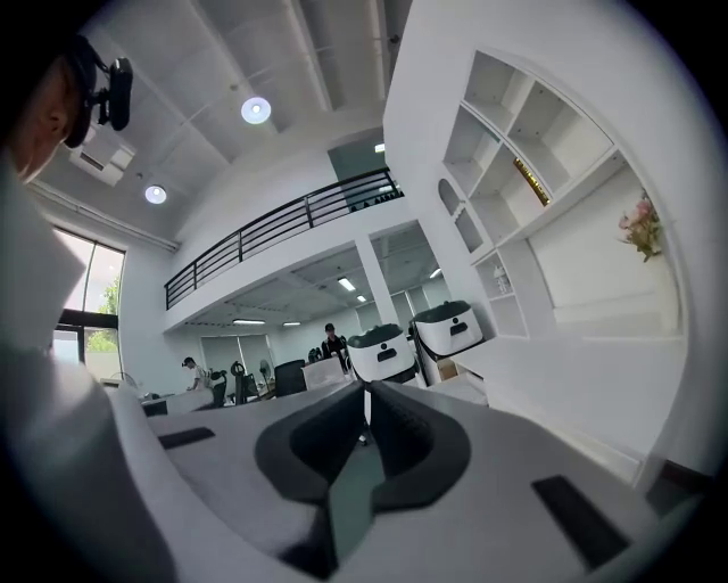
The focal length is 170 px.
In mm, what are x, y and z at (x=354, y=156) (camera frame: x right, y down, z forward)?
(-337, -3442, 3631)

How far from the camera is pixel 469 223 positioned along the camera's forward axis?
968 millimetres

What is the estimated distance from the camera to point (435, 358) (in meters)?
1.404

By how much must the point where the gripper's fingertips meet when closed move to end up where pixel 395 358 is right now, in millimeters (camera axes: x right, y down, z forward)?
(239, 488, 1290)

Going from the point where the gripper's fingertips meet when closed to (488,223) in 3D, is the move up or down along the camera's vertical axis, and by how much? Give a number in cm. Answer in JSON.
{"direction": "up", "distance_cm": 44.0}

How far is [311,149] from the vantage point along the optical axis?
3136 mm

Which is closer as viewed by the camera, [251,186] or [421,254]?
[251,186]

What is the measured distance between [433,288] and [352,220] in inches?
214.25

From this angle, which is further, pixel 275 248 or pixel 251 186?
pixel 251 186

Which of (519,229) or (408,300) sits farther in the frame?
(408,300)

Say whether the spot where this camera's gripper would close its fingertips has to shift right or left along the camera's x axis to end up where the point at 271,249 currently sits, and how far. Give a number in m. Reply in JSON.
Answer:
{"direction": "left", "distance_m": 1.582}

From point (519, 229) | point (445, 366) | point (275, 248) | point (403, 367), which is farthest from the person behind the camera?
point (275, 248)

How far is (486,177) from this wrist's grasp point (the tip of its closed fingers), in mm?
1036

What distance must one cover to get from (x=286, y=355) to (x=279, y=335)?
897 millimetres

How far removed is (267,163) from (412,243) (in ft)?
12.865

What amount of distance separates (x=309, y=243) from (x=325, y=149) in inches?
100.12

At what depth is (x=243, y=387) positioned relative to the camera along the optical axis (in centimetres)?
158.9

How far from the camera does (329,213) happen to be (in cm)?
281.9

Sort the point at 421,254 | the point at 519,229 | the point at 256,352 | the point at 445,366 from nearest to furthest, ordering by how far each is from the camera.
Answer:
the point at 519,229 < the point at 445,366 < the point at 421,254 < the point at 256,352

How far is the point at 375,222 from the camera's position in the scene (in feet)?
8.080

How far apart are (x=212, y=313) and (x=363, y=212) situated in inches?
176.00

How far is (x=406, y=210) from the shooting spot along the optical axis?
96.50 inches

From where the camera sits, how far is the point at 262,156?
3.194 metres

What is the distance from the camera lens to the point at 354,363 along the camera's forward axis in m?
1.475

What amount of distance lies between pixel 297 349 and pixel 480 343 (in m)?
6.705

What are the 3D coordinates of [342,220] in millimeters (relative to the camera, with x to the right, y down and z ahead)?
(-383, -1137, 2518)

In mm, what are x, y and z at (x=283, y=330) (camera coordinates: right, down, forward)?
(-3485, 1523, 6654)
